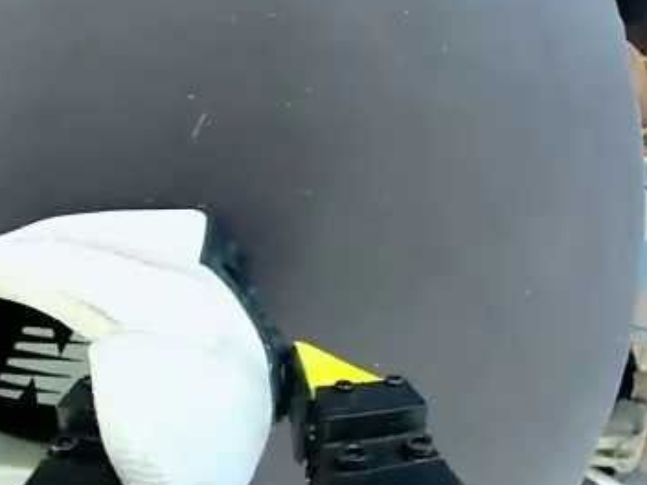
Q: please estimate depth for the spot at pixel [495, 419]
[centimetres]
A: 21 centimetres
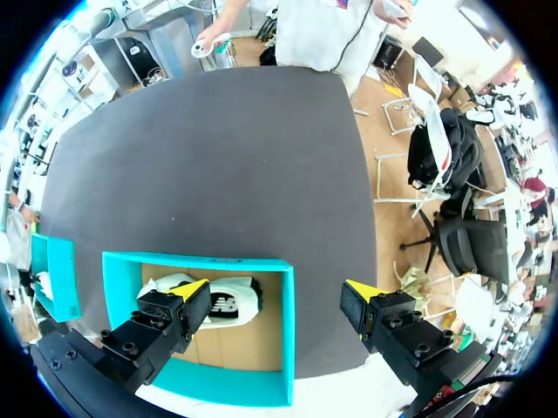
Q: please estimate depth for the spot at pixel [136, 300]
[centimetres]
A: 32 centimetres
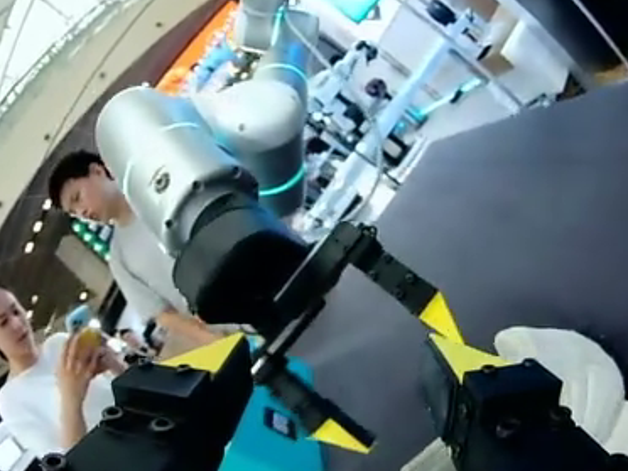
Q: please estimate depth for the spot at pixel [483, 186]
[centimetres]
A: 54 centimetres
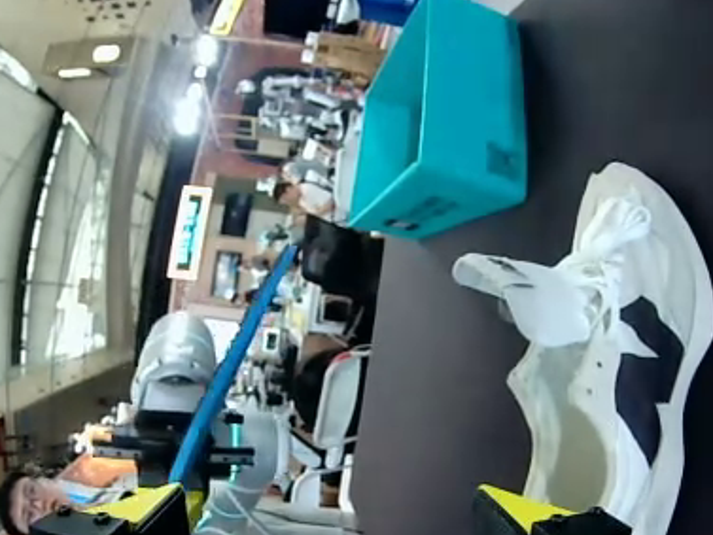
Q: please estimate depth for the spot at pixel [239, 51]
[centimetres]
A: 585 centimetres
